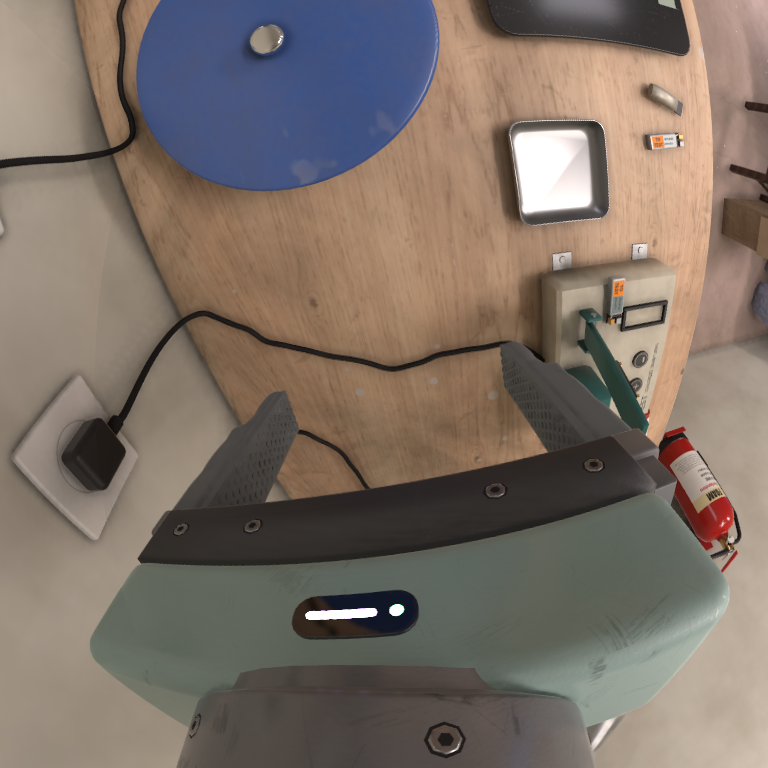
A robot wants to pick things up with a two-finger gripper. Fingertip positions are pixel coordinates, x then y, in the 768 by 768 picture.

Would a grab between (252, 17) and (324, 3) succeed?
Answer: No

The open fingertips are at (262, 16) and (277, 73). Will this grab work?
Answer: Yes

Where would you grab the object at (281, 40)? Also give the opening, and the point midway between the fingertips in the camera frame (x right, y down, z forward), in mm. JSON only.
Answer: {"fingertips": [[245, 67], [298, 21]], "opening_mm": 43, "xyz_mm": [-66, -200, 143]}

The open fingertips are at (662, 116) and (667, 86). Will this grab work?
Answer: Yes

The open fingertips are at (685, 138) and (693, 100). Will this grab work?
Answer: No

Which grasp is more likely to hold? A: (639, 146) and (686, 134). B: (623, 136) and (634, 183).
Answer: A

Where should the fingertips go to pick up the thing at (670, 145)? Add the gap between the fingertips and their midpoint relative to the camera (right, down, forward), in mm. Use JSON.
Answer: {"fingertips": [[660, 122], [665, 158]], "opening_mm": 38, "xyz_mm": [280, -244, 235]}

